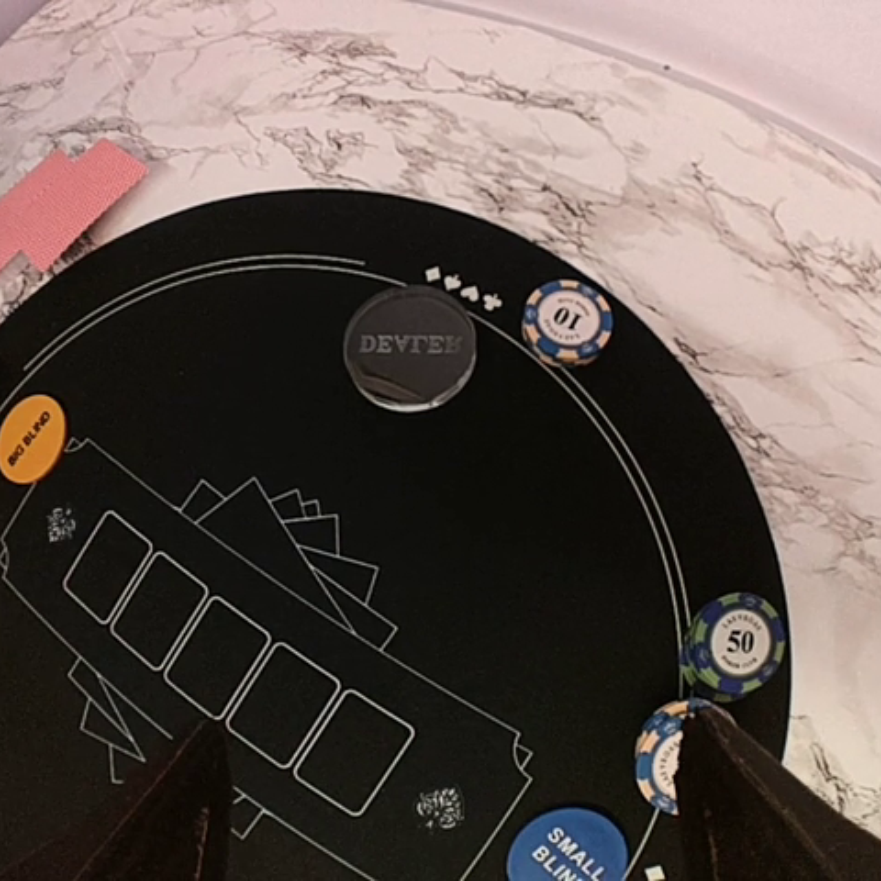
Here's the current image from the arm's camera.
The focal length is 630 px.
### In the frame, are the jaws right or left of the blue button?
a) left b) right
a)

### If the goal is to widen the gap to the blue button, should the gripper travel up or down in the image?
a) up b) down
a)

### In the photo, is the dealer disc further right or further left than the blue button?
a) right b) left
b)

### To head to the dealer disc, should the blue button move down or up in the image?
a) up b) down
a)

